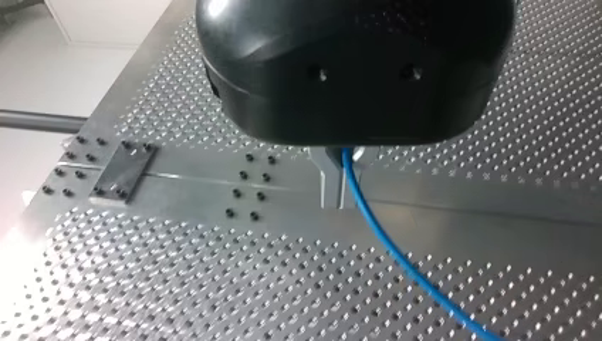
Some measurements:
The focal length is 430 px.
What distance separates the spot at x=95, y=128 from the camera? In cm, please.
Depth: 61.5 centimetres.
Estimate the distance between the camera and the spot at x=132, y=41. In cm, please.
189.3 centimetres from the camera.
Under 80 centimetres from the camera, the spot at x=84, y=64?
No
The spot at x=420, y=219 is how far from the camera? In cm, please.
I'd estimate 49.2 centimetres.
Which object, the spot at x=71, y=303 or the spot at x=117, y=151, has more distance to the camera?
The spot at x=117, y=151.
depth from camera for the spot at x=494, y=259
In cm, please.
It's about 45.6 centimetres away.
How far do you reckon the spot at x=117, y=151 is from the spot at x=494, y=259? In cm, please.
I'd say 48.2 centimetres.
